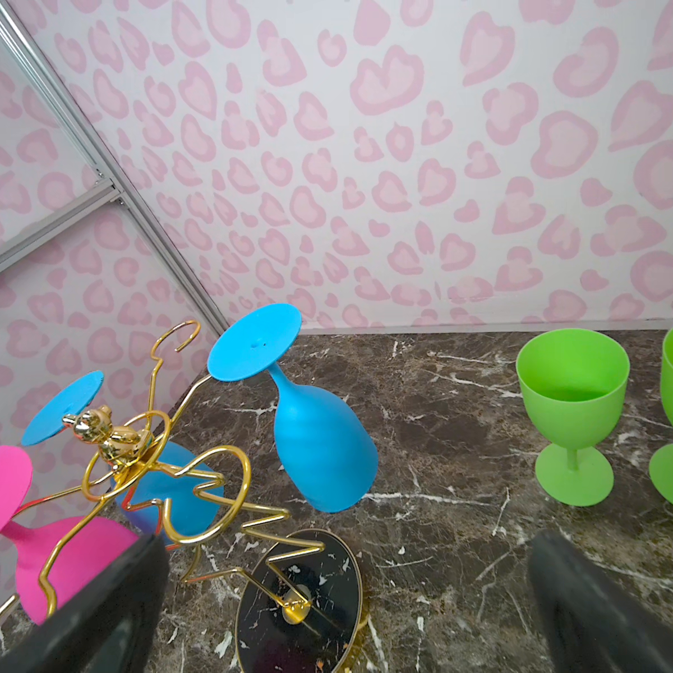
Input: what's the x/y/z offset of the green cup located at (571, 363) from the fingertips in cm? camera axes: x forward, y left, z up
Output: 26.7, -21.8, 2.8
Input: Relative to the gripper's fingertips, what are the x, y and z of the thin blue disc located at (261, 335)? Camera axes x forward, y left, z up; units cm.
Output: 18.8, 6.2, 5.3
